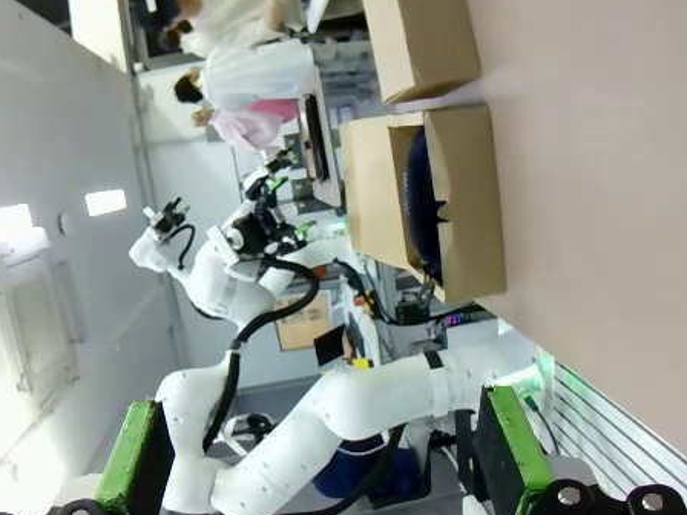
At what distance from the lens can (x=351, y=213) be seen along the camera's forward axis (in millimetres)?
1053

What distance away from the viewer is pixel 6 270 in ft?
7.82

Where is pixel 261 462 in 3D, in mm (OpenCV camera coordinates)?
(-130, 336, 870)

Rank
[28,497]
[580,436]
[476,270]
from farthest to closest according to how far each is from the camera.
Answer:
[28,497], [580,436], [476,270]

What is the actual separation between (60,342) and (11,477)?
99.2 cm

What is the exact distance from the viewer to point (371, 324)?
105.57 inches

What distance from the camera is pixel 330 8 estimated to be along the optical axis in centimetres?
181.4

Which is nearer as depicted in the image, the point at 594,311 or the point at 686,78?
the point at 686,78

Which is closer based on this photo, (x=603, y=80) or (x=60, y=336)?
(x=603, y=80)

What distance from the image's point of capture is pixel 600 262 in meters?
0.47

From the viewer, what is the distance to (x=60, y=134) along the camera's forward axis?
3459 millimetres

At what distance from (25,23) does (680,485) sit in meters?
3.92

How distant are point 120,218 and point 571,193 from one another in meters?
4.62

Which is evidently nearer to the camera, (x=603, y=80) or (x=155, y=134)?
(x=603, y=80)

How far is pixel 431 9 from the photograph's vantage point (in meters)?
0.62

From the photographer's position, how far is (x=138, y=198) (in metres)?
5.30

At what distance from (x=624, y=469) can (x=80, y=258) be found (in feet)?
11.66

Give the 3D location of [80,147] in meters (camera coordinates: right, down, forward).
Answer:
(-1.971, -0.840, 3.848)

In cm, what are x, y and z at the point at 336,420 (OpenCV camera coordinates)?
(-0.8, 26.3, 87.9)

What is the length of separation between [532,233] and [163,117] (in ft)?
18.77

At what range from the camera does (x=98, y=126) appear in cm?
435.2

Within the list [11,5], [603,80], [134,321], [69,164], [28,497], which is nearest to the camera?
[603,80]

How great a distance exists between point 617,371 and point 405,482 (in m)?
2.77
